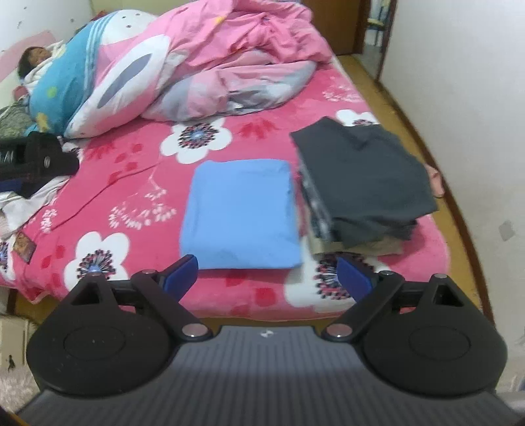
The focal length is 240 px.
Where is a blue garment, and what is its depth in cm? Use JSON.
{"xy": [239, 222], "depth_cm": 50.3}
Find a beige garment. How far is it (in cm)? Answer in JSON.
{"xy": [389, 246], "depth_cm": 51.3}
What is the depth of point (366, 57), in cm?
229.1
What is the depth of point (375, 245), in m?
0.51
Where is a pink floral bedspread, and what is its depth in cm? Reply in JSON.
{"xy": [114, 221], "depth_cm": 59.6}
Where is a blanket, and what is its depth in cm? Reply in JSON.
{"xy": [206, 58], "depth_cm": 77.9}
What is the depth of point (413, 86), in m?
1.38
